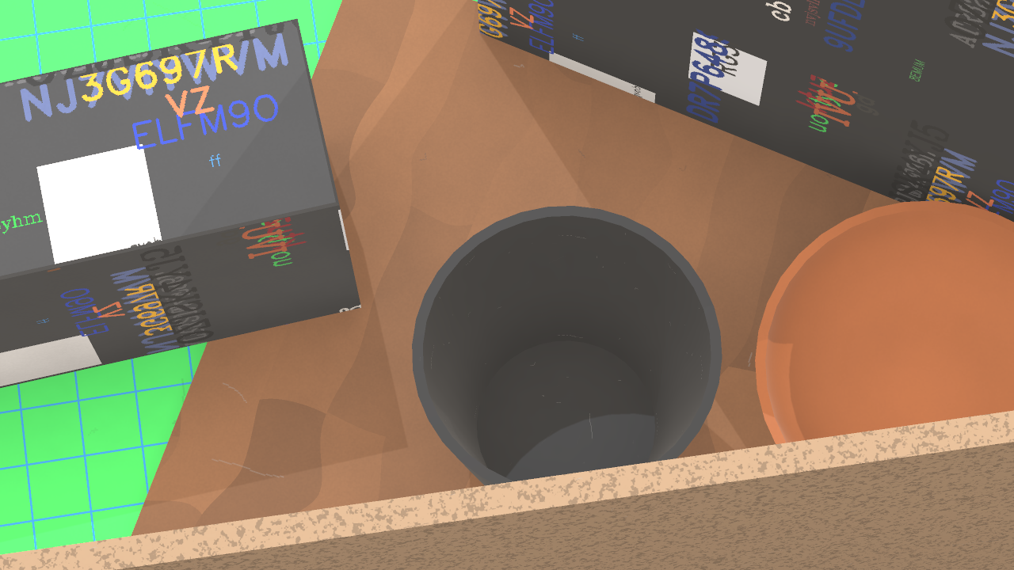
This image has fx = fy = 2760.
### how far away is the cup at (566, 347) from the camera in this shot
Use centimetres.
83.8 centimeters.

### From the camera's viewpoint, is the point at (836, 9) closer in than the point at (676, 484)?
No.

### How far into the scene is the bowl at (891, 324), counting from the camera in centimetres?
83.9 centimeters.

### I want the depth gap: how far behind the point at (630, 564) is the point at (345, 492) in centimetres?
16.5 centimeters.

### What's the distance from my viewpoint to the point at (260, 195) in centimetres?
76.2 centimeters.

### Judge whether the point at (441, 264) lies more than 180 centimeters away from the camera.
No.

